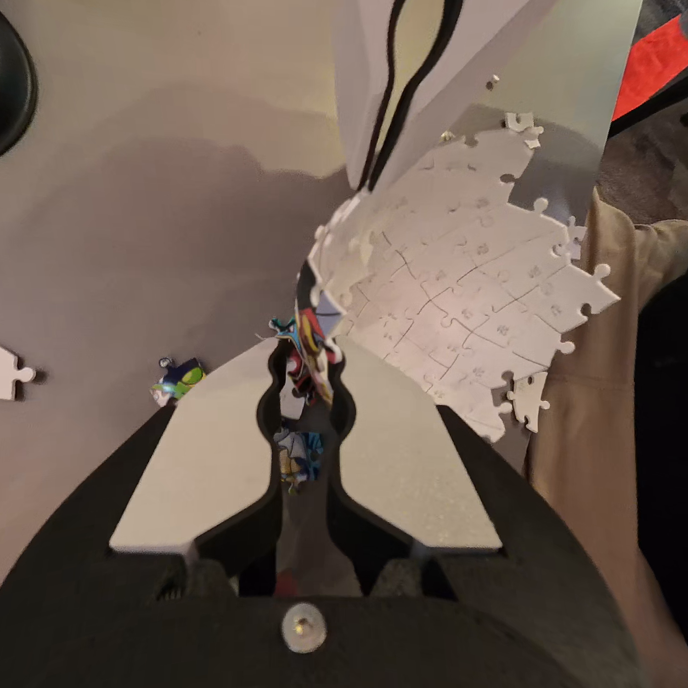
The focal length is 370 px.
How far into the scene is point (573,455), counting from the camera? Answer: roughly 28.0 cm
Tell me which of point (326,273) and point (257,438) sits nearer to the lens. Answer: point (257,438)
I'd like the distance from the camera to point (113,542). Answer: roughly 5.7 cm
Estimate how far from the lens point (325,11) is. Answer: roughly 23.3 cm
point (377,238) further than 30 cm from cam
Answer yes or no. Answer: no
I'm wondering how far point (325,11) is from point (377,238). Answer: roughly 16.6 cm
I'd like the distance from the camera to point (476,78). Answer: roughly 9.8 cm
